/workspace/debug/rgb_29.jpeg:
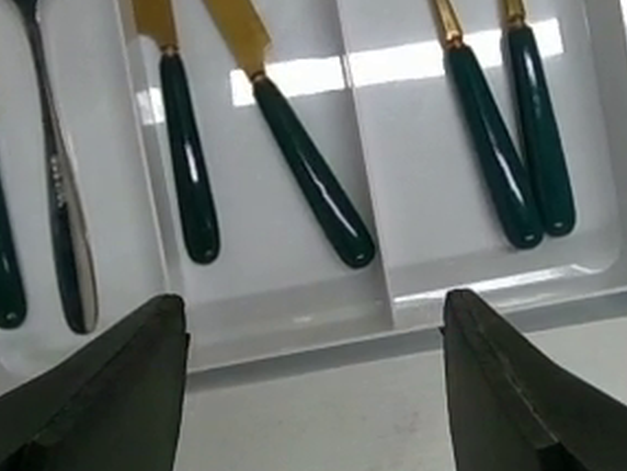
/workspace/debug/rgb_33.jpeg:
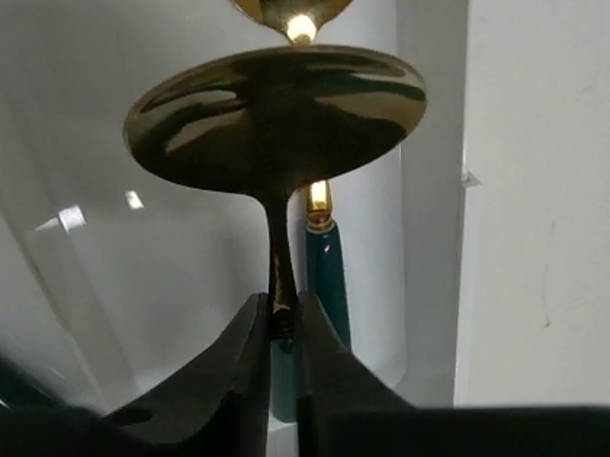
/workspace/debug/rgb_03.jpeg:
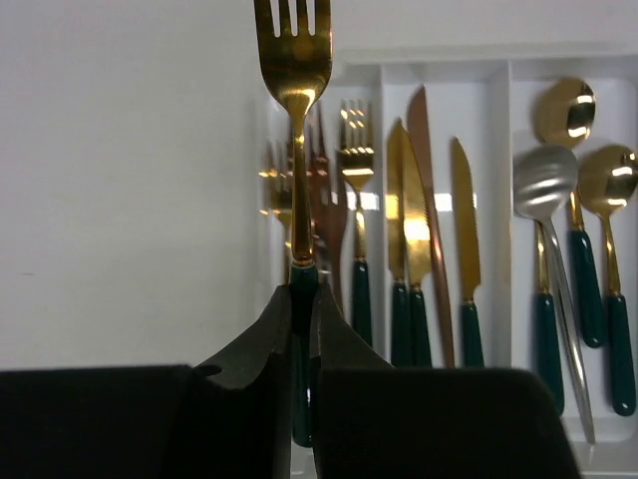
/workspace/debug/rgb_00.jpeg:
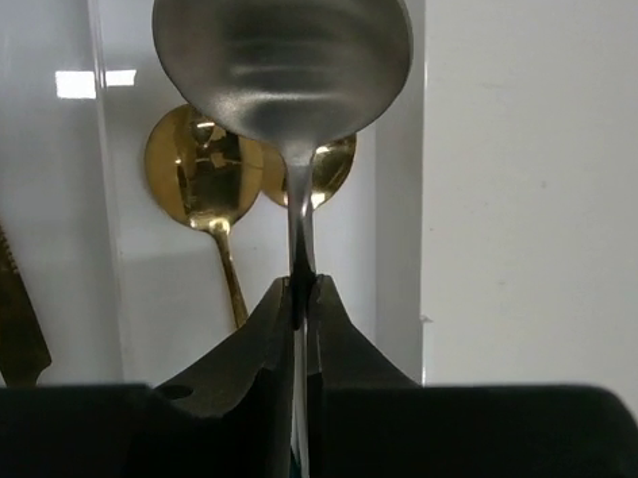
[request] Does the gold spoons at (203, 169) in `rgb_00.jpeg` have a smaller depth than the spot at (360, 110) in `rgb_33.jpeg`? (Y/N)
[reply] N
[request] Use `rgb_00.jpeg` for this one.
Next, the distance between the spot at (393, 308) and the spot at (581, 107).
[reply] around 13.7 cm
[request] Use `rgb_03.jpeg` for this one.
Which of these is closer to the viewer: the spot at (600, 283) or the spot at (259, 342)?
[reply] the spot at (259, 342)
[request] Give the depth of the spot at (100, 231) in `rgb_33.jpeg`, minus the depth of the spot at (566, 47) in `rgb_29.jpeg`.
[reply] -18.3 cm
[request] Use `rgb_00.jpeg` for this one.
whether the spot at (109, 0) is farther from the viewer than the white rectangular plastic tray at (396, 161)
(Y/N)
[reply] N
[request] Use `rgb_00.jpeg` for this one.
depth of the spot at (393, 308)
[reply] around 21.4 cm
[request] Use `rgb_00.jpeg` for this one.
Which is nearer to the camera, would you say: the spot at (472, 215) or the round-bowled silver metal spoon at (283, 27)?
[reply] the round-bowled silver metal spoon at (283, 27)
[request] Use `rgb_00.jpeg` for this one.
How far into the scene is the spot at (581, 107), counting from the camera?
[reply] around 25.1 cm
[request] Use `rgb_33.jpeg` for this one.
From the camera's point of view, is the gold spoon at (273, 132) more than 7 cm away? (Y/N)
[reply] Y
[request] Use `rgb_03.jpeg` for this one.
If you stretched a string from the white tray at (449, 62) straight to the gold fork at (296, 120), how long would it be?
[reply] around 18.6 cm
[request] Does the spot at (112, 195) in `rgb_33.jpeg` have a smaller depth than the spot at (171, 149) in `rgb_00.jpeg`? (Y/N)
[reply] Y
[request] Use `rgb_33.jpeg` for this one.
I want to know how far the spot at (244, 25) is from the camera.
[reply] around 14.0 cm
